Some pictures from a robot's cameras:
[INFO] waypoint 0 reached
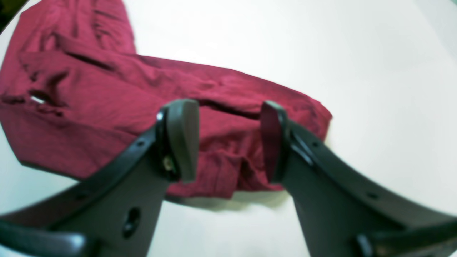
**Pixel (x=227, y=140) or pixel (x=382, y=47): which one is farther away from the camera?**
It's pixel (x=382, y=47).

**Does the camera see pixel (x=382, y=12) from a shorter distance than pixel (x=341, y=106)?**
No

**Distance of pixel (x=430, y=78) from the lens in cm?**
Roughly 22.9 centimetres.

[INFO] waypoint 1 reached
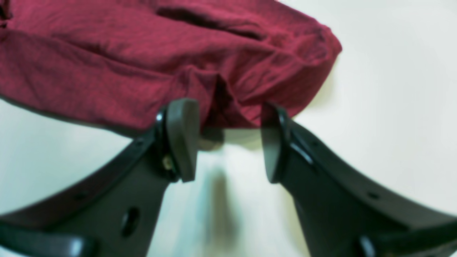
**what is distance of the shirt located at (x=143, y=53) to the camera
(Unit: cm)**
14.8 centimetres.

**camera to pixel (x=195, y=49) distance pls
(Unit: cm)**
I'd say 14.2 centimetres.

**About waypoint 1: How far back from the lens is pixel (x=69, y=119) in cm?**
15.4 centimetres from the camera.

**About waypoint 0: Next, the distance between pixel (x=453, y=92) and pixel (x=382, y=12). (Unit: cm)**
Roughly 14.7 centimetres in a straight line.

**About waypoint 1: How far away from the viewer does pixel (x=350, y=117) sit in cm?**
Roughly 15.9 centimetres.

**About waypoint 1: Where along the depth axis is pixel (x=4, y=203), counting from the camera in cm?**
It's about 13.5 centimetres away.

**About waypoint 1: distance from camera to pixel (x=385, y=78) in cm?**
I'd estimate 16.8 centimetres.

